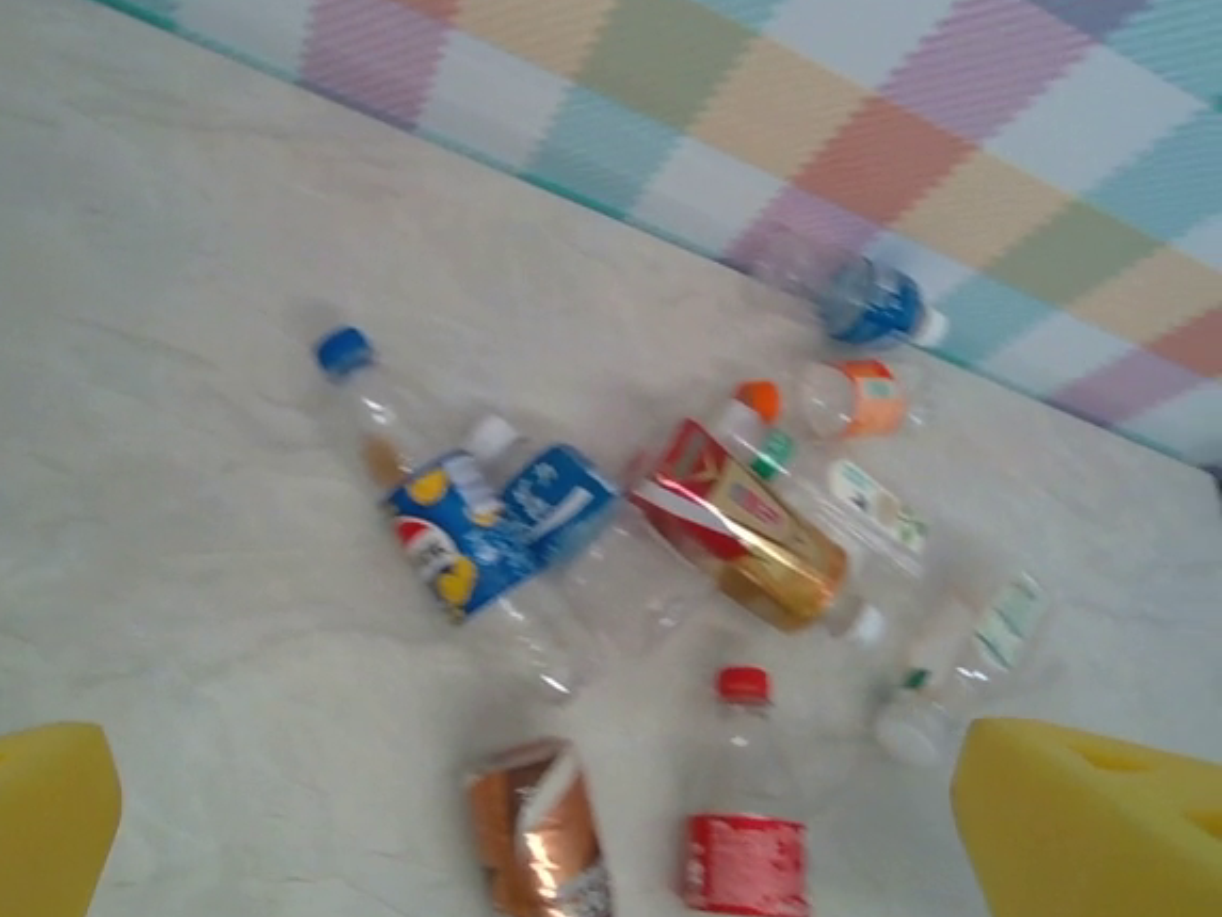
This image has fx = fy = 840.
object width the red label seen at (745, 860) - 6 cm
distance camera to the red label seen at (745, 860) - 41 cm
